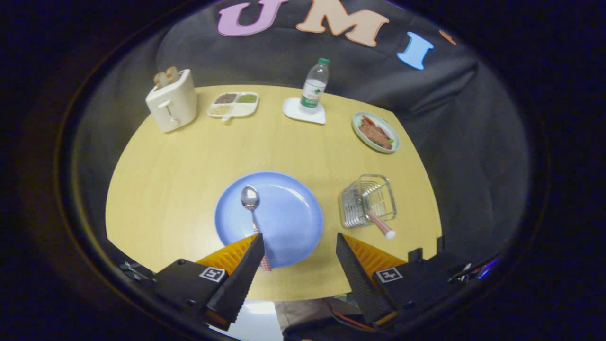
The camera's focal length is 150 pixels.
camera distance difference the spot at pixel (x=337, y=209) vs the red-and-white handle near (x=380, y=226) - 15.9 centimeters
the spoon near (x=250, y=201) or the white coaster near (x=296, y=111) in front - the spoon
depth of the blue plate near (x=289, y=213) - 30.8 centimeters
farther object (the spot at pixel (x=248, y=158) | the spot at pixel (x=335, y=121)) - the spot at pixel (x=335, y=121)
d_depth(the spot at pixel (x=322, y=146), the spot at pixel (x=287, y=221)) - 14.3 centimeters
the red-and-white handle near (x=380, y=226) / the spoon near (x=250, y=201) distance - 24.3 centimeters
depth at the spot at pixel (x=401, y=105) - 65.9 centimeters
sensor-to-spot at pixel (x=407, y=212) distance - 37.6 centimeters
